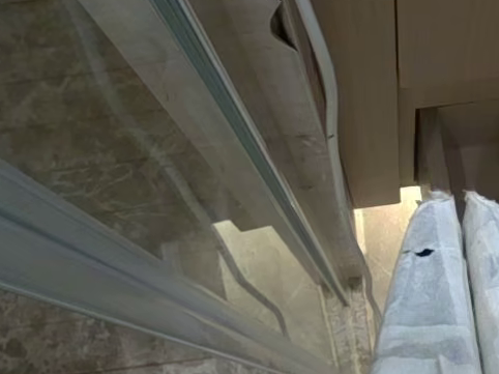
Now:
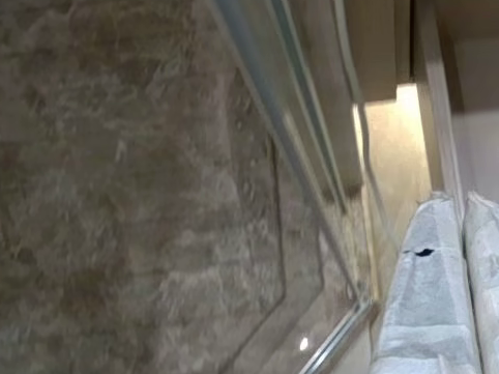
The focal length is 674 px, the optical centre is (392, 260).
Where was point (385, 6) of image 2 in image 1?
[390, 133]
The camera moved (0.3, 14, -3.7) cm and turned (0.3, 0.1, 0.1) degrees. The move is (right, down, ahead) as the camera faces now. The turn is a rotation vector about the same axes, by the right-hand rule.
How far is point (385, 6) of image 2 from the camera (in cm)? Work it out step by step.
Match in image 1: (390, 133)
Lens distortion: small
Corrected for the turn = (390, 133) rotated by (-0.3, -0.1, -0.1) degrees = (389, 137)
Disparity in y = 137 - 6 = 131 px
Pixels from centre = 137 - 260 = -123 px
Depth = (focal length * move down - pixels from centre * move ahead) / disparity = (674 * 14 - (-123) * (-3.7)) / 131 = (9436 - 455.1) / 131 = 8980.9 / 131 = 68.6 cm
